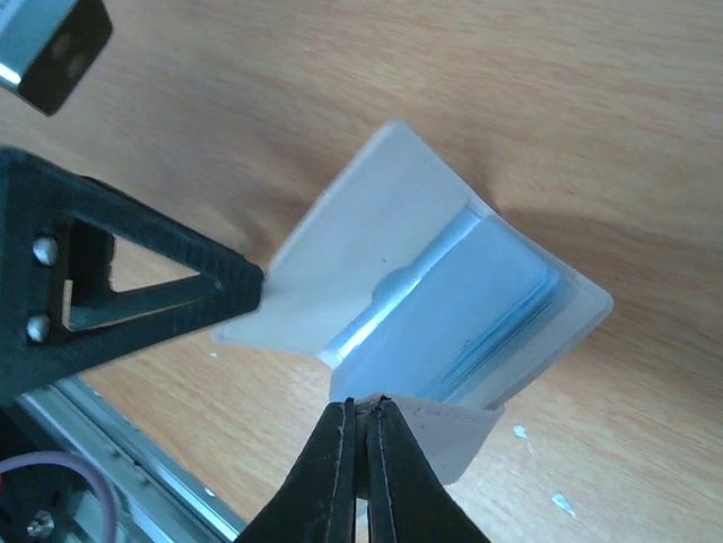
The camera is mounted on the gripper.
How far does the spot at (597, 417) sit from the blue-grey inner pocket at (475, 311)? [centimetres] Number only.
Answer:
6.1
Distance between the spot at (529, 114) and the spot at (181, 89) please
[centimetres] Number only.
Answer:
20.2
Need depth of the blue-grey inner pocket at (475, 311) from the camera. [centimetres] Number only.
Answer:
17.0
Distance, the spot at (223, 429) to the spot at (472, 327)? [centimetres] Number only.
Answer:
14.8
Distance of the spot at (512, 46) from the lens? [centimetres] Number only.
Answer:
19.1
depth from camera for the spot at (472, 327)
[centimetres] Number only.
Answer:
17.0
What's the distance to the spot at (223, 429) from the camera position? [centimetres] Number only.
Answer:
23.6
